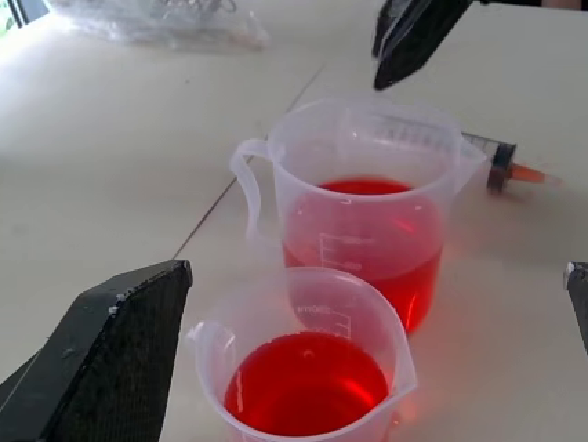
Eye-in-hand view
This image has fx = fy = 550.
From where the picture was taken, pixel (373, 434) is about 18.3cm away.
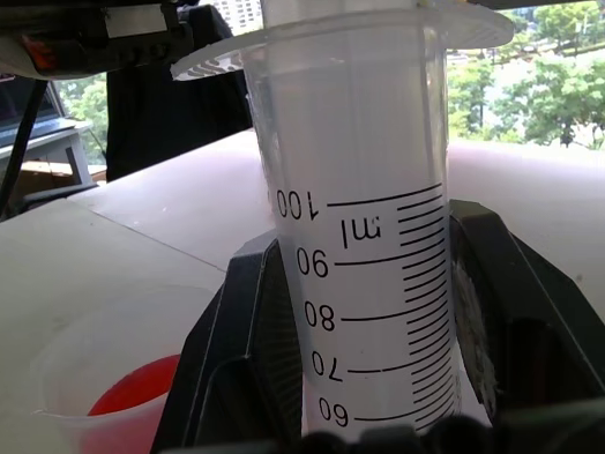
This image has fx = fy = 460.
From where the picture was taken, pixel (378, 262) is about 7.9cm away.
